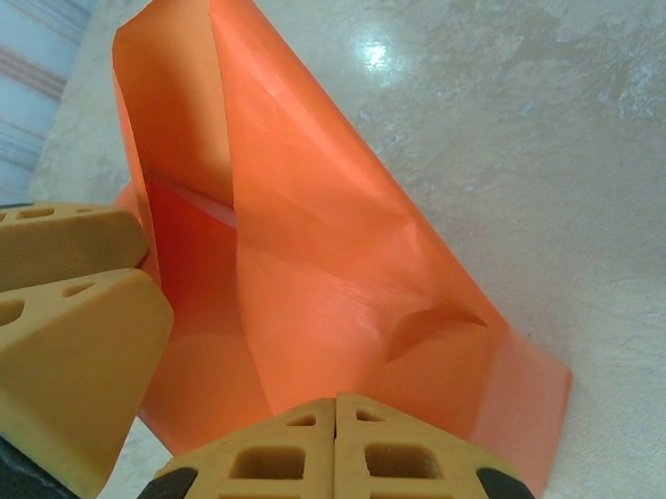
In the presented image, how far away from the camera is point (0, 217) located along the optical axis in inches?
5.41

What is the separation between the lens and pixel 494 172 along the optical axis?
0.815 feet

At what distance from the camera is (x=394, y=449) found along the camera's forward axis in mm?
71

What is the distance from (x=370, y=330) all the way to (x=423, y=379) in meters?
0.016

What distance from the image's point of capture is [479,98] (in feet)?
0.866

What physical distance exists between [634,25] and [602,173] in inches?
3.14

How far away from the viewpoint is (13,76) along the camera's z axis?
0.586m

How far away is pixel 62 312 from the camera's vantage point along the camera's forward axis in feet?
0.254

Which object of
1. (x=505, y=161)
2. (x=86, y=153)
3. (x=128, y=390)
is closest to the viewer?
(x=128, y=390)

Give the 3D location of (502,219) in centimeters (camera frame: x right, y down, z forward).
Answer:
(9.1, -1.6, 24.0)

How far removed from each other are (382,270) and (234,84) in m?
0.048

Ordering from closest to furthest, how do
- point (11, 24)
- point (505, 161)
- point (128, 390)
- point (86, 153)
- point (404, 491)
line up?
point (404, 491) < point (128, 390) < point (505, 161) < point (86, 153) < point (11, 24)

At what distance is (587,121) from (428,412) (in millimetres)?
200

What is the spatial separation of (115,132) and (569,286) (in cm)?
47.4

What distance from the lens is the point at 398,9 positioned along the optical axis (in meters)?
0.314

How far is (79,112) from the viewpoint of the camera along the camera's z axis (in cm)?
55.8

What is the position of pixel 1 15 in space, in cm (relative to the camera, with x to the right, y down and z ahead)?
(-41.5, -29.4, 56.6)

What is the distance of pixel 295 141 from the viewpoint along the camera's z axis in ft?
0.290

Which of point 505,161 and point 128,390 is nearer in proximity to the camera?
point 128,390

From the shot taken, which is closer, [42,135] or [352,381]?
[352,381]

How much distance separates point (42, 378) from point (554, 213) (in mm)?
225

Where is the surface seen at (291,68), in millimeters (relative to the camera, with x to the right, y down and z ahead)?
(-8, -34, 86)

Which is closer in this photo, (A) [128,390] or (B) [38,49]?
(A) [128,390]
